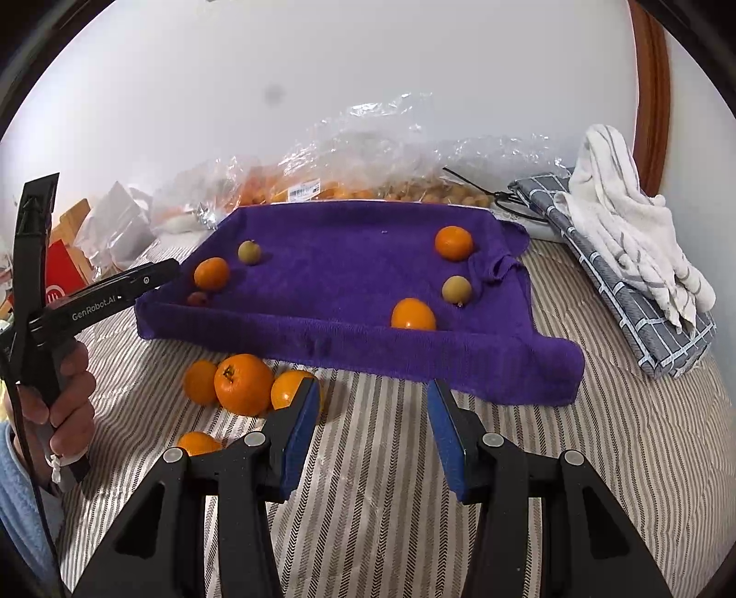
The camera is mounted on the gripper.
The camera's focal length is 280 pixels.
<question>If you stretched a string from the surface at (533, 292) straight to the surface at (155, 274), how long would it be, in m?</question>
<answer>0.332 metres</answer>
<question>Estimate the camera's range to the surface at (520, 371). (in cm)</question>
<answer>15.9 centimetres</answer>
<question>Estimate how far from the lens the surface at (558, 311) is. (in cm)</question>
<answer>22.5 centimetres</answer>
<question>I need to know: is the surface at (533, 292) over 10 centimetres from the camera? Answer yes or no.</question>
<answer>Yes</answer>
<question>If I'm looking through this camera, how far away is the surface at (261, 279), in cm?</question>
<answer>27.7 centimetres</answer>
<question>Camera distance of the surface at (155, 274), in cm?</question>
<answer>16.7 centimetres</answer>
